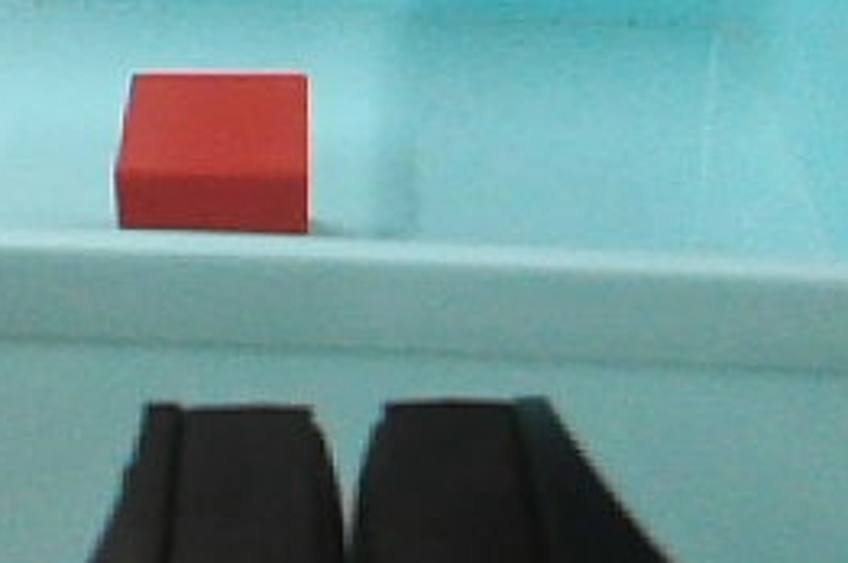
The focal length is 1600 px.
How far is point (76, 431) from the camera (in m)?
0.202
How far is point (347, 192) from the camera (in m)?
0.351
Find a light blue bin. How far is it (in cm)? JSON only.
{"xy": [765, 131], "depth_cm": 37.3}
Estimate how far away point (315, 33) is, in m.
0.406
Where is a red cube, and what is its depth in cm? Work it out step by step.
Pixel: (218, 147)
Edges: (121, 152), (309, 152)
Span in pixels = 309 - 121 = 188 px
Actual span: about 3.5 cm
Depth = focal length * actual span / span in pixels = 1600 * 3.5 / 188 = 29.8 cm
